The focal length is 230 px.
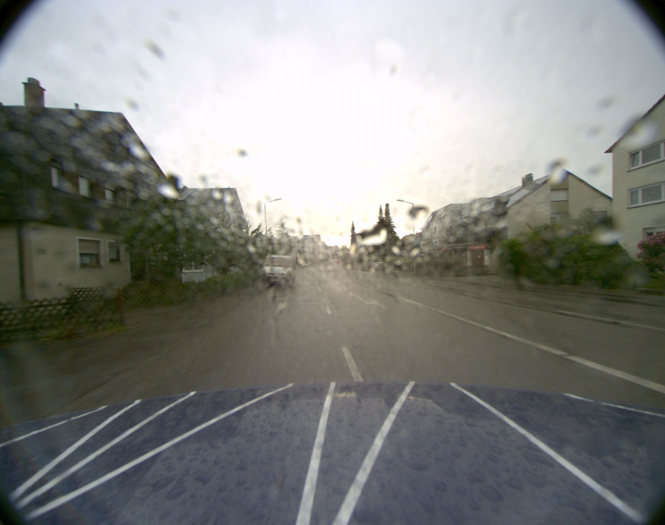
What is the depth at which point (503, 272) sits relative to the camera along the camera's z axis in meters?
15.0

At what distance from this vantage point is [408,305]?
28.5ft

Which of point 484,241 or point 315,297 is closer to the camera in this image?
point 315,297

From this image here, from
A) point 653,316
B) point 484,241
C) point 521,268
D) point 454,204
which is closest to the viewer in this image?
point 653,316

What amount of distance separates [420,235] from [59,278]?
64234mm

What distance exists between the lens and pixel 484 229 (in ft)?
91.9

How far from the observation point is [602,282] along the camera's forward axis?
401 inches

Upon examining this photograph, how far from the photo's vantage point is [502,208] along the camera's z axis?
29.7 m

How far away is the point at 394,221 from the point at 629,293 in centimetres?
6082

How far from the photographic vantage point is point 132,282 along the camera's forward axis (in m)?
12.3

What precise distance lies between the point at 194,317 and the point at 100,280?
6.94 meters

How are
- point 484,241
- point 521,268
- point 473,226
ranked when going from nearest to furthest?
1. point 521,268
2. point 484,241
3. point 473,226

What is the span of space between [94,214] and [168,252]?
3569 mm

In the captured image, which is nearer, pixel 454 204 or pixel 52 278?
pixel 52 278

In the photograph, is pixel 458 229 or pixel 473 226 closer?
pixel 473 226

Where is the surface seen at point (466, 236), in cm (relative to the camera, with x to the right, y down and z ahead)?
(1903, -408, 3347)

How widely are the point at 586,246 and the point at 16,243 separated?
22.1 m

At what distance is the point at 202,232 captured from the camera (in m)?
12.4

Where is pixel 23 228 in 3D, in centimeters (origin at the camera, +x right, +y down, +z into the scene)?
(-1041, -123, 784)

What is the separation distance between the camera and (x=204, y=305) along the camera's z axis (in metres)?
9.20

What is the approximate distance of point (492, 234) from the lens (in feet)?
86.7

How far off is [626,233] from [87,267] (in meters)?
33.0

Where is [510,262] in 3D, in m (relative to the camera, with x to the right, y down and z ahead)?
(10.74, -0.15, 14.21)
